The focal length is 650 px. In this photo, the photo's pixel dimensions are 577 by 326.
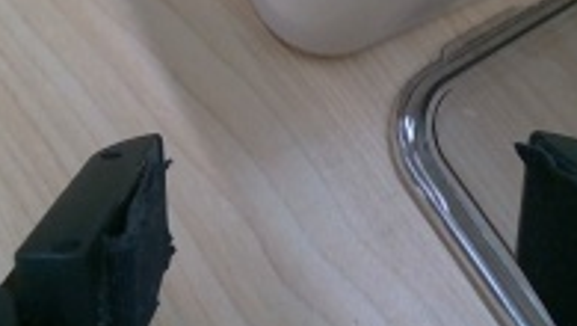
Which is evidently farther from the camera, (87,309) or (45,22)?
(45,22)

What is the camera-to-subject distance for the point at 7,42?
0.195 m

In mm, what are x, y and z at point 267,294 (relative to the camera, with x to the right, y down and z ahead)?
(-6, 38, 188)

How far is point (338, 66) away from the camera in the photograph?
8.54 inches

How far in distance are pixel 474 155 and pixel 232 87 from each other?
0.084 m

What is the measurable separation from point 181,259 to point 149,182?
9.9 cm

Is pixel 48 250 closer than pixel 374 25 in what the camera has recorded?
Yes

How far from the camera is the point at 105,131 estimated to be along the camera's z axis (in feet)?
0.634

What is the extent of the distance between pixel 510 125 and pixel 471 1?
0.047 metres

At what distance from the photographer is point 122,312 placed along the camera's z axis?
7.8 centimetres

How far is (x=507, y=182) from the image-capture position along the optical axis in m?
0.216

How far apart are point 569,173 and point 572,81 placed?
0.164m

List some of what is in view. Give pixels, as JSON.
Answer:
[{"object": "clear lid", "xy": [433, 173]}]

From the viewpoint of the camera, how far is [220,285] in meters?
0.186

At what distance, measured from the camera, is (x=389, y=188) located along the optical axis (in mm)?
207

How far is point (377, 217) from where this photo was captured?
20.3cm

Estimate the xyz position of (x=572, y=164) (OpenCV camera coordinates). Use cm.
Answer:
(3.9, 0.0, 8.8)

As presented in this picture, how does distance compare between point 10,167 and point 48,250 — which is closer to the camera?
point 48,250
